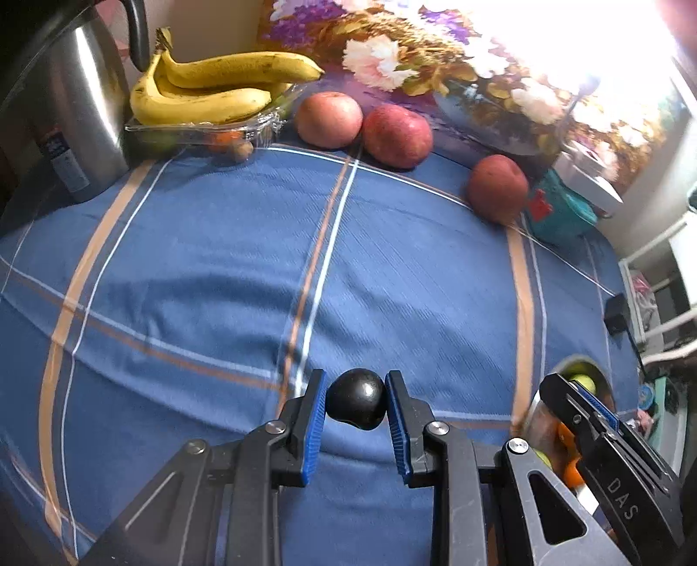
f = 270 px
Query: Please report the distance between the lens and the small black plum-like fruit at pixel (356, 399). Use centimeters. Roughly is fine. Number only.
Result: 11
Query: Please report the distance between the lens and point (522, 191). Use centimeters. Roughly is fine. Number only.
Result: 23
Query: Please report the distance between the lens and point (462, 243). Use centimeters. Roughly is fine. Number only.
Result: 25
